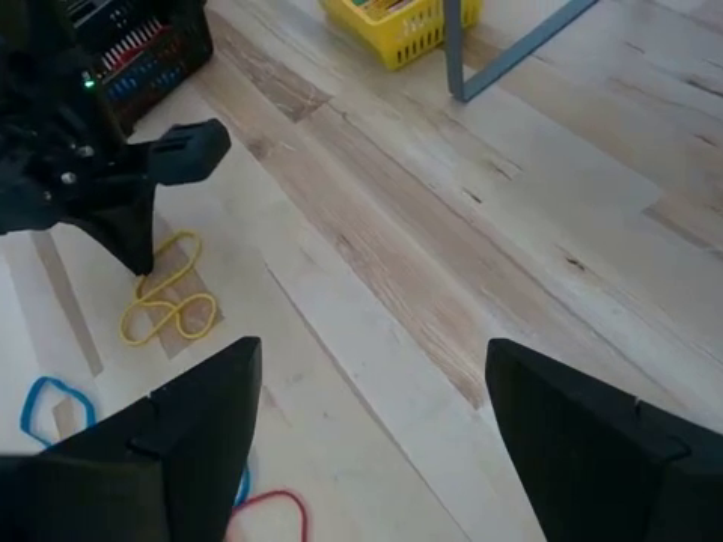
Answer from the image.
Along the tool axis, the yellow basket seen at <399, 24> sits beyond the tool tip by 30.8 cm.
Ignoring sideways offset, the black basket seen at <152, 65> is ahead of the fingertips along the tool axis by 37.6 cm.
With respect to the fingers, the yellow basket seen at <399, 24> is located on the right.
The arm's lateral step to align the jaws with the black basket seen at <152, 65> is 16.9 cm to the left.
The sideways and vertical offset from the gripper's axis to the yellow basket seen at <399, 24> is 4.1 cm to the right and 10.1 cm up.
